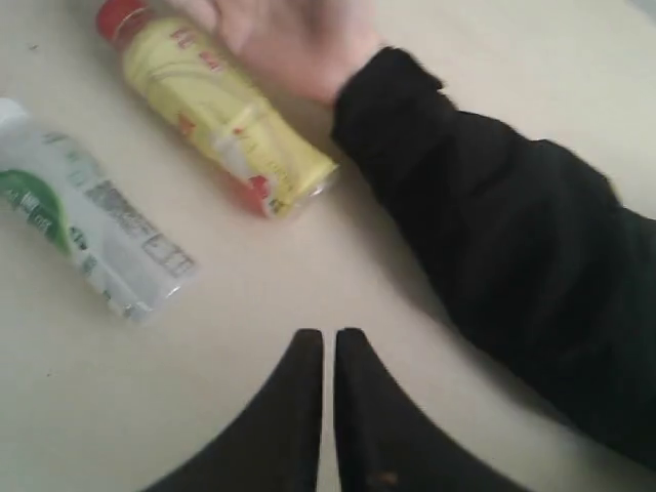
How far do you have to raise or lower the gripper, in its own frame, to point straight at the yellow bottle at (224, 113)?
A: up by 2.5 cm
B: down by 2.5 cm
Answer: A
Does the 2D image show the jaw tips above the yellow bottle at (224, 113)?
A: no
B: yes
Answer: A
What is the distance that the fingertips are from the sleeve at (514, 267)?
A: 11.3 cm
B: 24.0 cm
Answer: B
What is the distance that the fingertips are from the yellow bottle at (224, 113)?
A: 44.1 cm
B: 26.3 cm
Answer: B
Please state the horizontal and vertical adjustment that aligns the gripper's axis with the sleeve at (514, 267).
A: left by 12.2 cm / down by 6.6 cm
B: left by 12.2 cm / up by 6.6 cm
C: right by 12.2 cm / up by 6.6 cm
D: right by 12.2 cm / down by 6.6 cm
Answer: D
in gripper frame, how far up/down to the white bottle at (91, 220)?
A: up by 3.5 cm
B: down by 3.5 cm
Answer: B
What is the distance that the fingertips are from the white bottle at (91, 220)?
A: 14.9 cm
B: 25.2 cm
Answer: B
